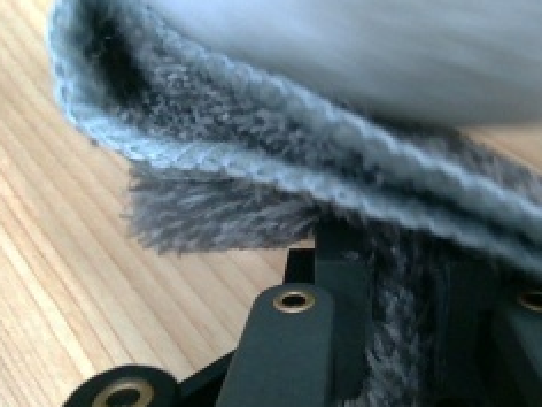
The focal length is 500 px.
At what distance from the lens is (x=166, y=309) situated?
156 millimetres

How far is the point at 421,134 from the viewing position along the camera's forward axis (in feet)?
0.271

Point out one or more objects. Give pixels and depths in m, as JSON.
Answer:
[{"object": "grey fuzzy knitted cloth", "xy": [320, 180], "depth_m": 0.084}]

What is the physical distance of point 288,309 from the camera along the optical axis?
0.232ft

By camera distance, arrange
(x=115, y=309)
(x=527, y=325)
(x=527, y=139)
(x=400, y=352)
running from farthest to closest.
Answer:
(x=527, y=139), (x=115, y=309), (x=400, y=352), (x=527, y=325)

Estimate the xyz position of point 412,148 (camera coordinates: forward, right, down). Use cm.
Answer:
(7.7, 2.2, -0.9)

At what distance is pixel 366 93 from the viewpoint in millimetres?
79

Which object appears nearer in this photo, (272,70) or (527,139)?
(272,70)

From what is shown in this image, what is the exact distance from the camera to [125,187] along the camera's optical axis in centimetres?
17.7

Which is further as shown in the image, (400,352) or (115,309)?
(115,309)

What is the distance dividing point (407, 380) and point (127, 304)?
0.099m

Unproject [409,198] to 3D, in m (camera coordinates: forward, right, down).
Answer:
(0.079, 0.023, -0.001)

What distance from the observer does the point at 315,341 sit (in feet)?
0.207

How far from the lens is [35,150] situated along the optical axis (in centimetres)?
18.7

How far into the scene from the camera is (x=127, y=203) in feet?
0.570

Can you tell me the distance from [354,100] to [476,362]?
0.046 m
